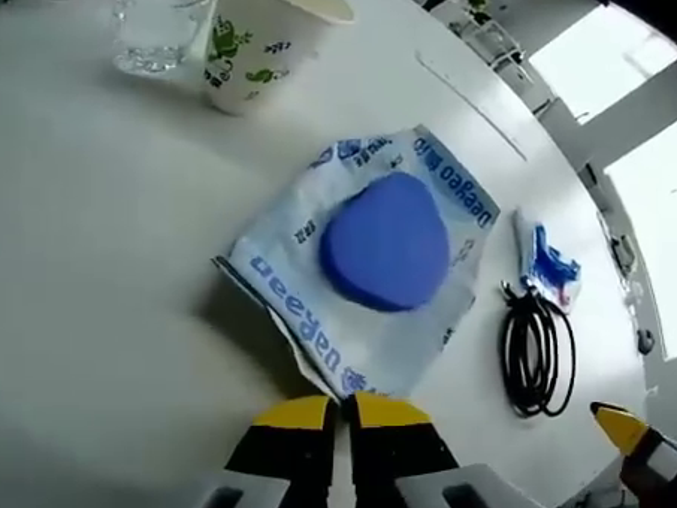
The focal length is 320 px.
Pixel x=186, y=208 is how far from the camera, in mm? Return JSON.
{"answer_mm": 129}
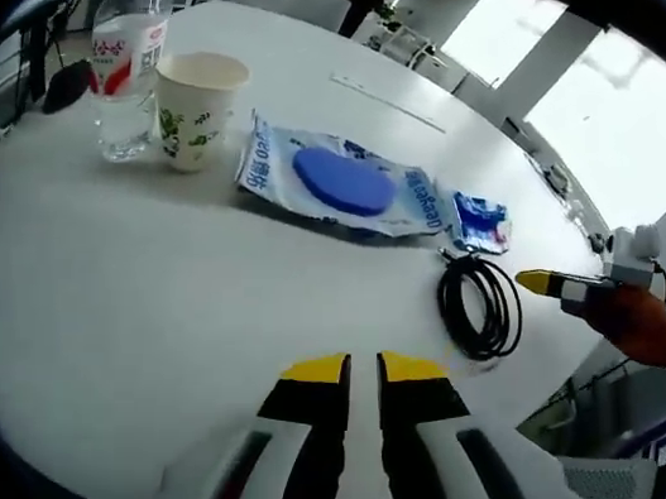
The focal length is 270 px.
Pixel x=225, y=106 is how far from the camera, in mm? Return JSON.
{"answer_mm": 151}
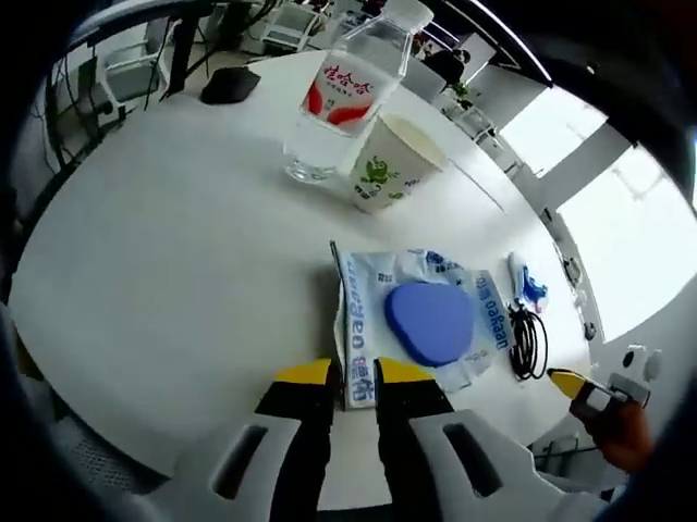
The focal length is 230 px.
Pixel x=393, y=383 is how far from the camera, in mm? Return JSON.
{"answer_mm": 82}
